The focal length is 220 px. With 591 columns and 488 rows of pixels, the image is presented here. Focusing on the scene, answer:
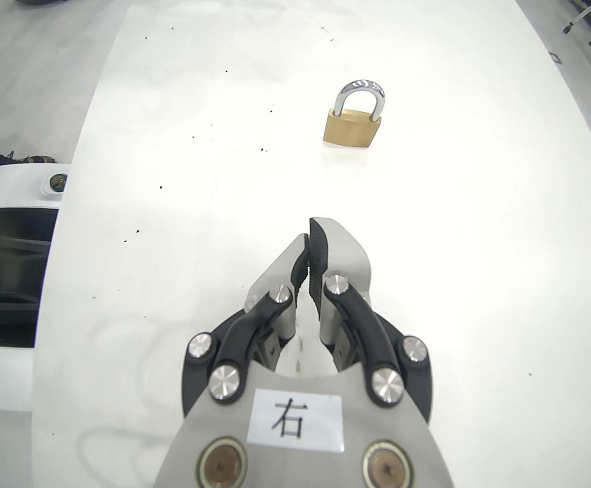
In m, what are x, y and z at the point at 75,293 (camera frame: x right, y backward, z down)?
(-0.183, -0.161, 0.050)

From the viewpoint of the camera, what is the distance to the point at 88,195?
7.32 inches

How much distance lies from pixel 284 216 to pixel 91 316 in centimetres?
17.2

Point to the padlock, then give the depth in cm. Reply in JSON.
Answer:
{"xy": [353, 126], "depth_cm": 19.1}

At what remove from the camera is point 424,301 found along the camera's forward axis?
168 millimetres

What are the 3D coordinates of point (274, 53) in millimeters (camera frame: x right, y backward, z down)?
(-30, -241, -202)

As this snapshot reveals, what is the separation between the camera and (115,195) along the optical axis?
7.36 inches

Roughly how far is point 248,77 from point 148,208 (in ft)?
0.557

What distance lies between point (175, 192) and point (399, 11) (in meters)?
0.367

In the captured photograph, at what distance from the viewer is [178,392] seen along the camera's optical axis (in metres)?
0.143

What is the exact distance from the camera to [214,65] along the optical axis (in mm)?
233

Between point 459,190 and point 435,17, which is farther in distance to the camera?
point 435,17

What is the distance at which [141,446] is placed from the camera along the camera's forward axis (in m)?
0.131

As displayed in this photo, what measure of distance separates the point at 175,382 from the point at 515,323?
266 mm

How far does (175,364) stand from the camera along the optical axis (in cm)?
14.8

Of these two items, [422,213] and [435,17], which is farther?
[435,17]

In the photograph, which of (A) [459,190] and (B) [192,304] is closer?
(B) [192,304]

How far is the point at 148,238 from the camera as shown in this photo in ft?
0.577
